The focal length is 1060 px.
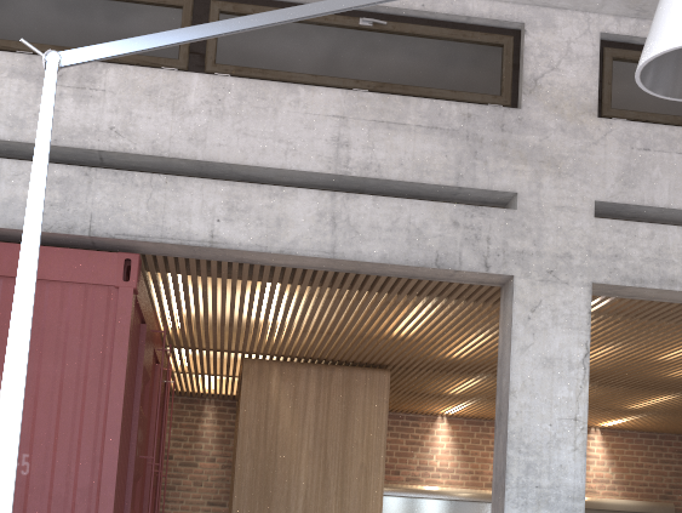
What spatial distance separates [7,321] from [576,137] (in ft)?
12.7

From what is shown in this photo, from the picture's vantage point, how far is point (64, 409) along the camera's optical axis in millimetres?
6526

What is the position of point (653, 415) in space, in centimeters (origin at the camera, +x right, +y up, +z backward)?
(393, -199, -1318)

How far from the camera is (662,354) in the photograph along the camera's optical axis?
928cm

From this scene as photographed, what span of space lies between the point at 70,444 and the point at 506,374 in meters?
2.80

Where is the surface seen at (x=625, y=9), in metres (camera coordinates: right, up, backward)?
(1.91, 1.64, -7.40)

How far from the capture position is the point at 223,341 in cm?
1001

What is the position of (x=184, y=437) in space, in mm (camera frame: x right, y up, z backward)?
(-2111, -2428, -14162)

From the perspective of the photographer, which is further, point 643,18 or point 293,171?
point 643,18

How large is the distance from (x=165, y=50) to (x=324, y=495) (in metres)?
4.91

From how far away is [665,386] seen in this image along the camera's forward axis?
10.9 metres

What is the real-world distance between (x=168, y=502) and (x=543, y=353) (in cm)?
838

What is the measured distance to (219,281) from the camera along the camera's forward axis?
8.71m

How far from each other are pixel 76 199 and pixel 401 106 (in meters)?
2.18

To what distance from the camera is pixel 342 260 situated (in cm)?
686

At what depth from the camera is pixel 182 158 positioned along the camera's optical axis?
6892 mm

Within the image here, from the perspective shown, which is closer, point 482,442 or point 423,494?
point 423,494

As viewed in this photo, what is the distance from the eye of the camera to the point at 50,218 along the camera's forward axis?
6.70m

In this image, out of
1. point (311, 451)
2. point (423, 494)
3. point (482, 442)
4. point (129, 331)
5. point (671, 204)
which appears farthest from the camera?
point (482, 442)

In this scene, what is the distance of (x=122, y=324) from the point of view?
6680mm

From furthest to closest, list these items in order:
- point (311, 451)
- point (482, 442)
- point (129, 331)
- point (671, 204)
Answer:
1. point (482, 442)
2. point (311, 451)
3. point (671, 204)
4. point (129, 331)

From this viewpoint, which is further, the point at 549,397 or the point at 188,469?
the point at 188,469

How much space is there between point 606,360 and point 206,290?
3.93 meters
